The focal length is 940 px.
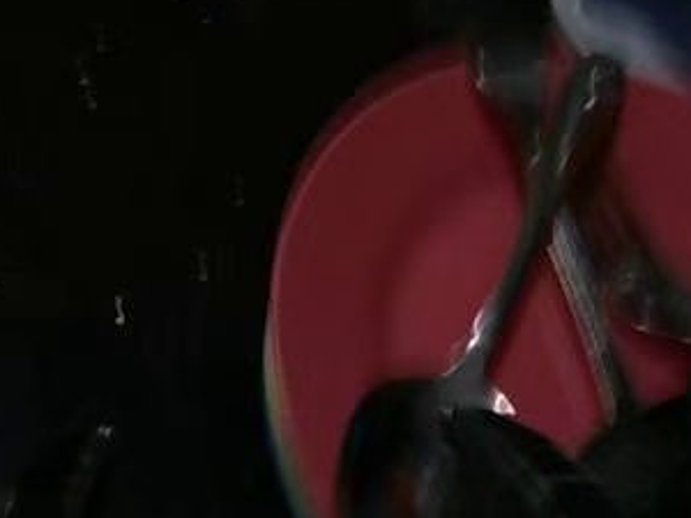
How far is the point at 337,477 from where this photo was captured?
0.673 feet

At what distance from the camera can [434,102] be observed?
26.5 centimetres

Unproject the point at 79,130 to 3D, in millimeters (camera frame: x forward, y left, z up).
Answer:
(298, 87, 42)

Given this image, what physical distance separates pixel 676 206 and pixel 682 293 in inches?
1.54

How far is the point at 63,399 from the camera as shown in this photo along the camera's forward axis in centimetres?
22.1

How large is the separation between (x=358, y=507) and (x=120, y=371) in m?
0.074

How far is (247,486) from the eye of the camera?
22.0 centimetres

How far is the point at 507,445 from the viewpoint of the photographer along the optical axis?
0.341ft

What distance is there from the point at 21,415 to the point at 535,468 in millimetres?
151

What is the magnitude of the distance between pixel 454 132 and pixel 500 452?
0.174m

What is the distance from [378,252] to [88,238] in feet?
0.276

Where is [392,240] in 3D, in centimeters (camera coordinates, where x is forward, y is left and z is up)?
(25.3, -1.2, 0.5)

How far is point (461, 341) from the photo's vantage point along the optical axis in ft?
0.814

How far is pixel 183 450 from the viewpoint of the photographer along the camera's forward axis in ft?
0.729

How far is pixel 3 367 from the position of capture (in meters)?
0.222

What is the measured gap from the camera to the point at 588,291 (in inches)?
10.11

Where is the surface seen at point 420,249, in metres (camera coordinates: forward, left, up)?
(0.256, -0.019, 0.002)
